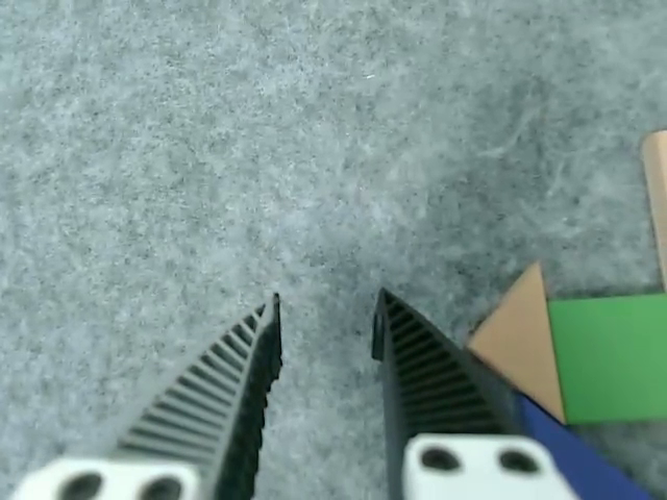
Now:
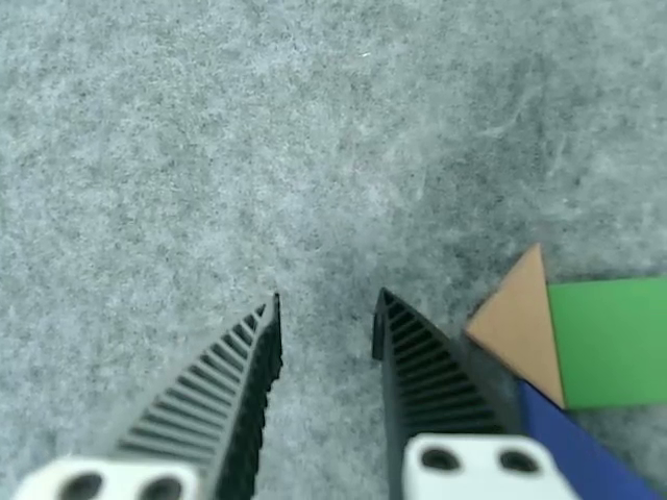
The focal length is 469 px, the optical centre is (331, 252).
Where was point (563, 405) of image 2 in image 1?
[564, 420]
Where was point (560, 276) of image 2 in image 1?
[560, 293]
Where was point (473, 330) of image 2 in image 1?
[475, 346]
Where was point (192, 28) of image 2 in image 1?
[202, 50]
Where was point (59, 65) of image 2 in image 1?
[73, 85]
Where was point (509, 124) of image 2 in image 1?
[509, 144]
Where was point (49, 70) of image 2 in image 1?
[63, 90]
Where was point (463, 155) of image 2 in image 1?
[464, 174]
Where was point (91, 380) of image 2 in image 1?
[99, 393]
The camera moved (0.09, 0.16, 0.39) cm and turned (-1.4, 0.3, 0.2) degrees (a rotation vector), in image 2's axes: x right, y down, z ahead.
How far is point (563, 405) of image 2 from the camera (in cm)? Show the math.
Same point in image 1: (564, 420)
Lens distortion: small
Corrected for the turn = (564, 420) rotated by (1.4, -0.3, -0.2) degrees = (560, 406)
Parallax in x = 560 - 563 = -3 px, too small to triangulate
Depth ~ 13.3 cm
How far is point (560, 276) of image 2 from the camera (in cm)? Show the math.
Same point in image 1: (560, 293)
Lens distortion: small
Corrected for the turn = (560, 293) rotated by (1.4, -0.3, -0.2) degrees = (557, 281)
Parallax in y = 281 - 276 = 5 px, too small to triangulate
Depth ~ 14.9 cm
